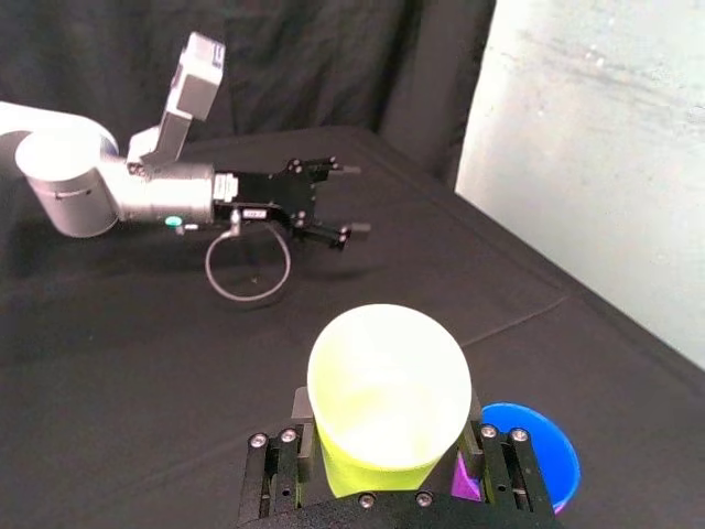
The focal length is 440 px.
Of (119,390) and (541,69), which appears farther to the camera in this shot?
(541,69)

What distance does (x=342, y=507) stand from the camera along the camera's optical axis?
11.7cm

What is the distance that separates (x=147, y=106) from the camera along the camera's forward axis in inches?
28.18

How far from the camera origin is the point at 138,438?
1.083 feet

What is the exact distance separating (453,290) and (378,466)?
0.373m

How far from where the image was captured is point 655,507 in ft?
1.035

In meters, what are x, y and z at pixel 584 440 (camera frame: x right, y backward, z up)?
(0.188, -0.355, -0.139)

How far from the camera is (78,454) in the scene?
0.316 meters

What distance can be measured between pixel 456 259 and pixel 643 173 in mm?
380

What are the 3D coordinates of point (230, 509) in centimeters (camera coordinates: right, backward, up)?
(-8.6, -29.4, -16.3)

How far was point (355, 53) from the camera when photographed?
798mm

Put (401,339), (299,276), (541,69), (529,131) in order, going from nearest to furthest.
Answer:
(401,339)
(299,276)
(541,69)
(529,131)

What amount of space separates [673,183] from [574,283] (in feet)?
0.931

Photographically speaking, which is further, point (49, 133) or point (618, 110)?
point (618, 110)

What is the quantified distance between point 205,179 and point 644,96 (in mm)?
658

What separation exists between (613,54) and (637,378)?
0.542 metres

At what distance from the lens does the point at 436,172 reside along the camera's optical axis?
0.925 m

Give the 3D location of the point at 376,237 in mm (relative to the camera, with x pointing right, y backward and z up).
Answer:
(25, -572, 45)

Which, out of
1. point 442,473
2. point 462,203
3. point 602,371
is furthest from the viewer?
point 462,203

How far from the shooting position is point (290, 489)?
140 mm

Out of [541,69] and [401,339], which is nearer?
[401,339]

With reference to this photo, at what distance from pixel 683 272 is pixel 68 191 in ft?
2.625

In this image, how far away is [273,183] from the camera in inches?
16.60
